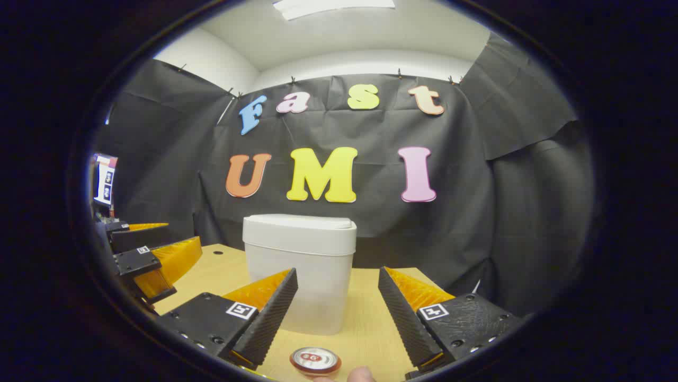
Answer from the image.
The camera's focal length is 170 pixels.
* **lens-to-surface at <214, 260> distance:** 0.568 m.
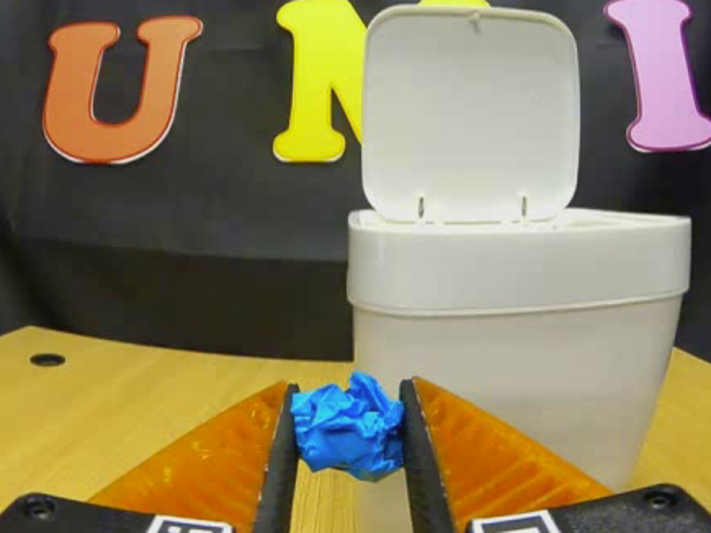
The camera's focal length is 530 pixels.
* **lens-to-surface at <56, 363> distance:** 0.662 m.
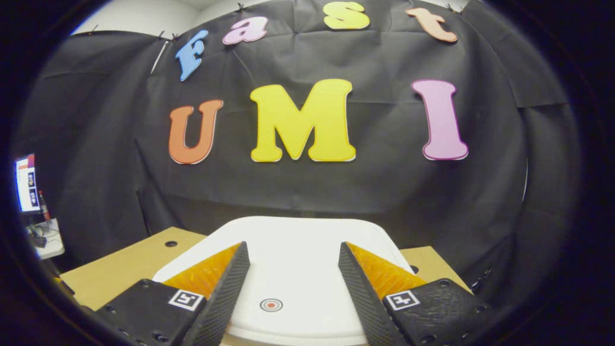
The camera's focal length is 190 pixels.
* **lens-to-surface at <452, 208> distance:** 0.485 m.
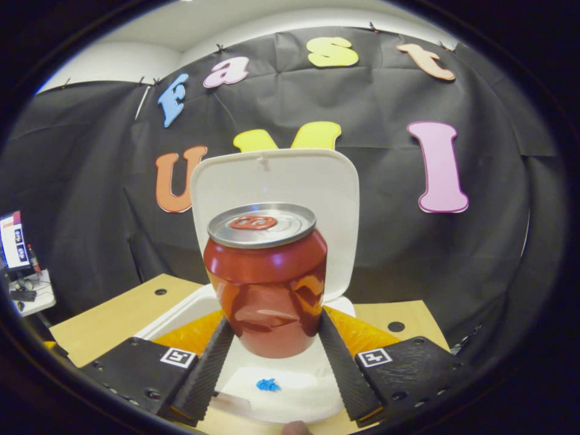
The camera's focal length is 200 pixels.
* **lens-to-surface at <425, 222> distance:** 0.432 m.
